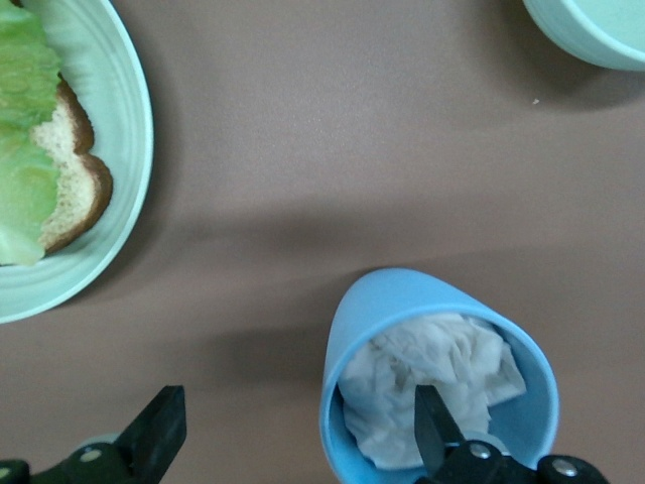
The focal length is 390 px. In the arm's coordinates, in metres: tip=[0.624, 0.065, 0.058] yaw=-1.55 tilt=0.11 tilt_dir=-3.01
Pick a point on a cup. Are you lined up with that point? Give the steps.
Cup: pixel (386, 297)
Spot straight below the gripper: (306, 330)
Gap right in the image ≈ 0.036 m
Gap up in the image ≈ 0.040 m
Image right, in the arm's axes = (cos(yaw), sin(yaw)) = (cos(-1.55), sin(-1.55)) = (0.021, -1.000)
Image up, in the arm's axes = (-sin(yaw), cos(yaw)) = (1.000, 0.021)
Move = gap right · image right + gap up · image up = 0.036 · (0.021, -1.000) + 0.040 · (1.000, 0.021) = (0.041, -0.035) m
New position = tip + move = (0.624, 0.065) + (0.041, -0.035) = (0.665, 0.030) m
Length of the move = √(0.041² + (-0.035)²) = 0.054 m
Lined up (within 0.02 m)? 0.054 ≥ 0.02, so no
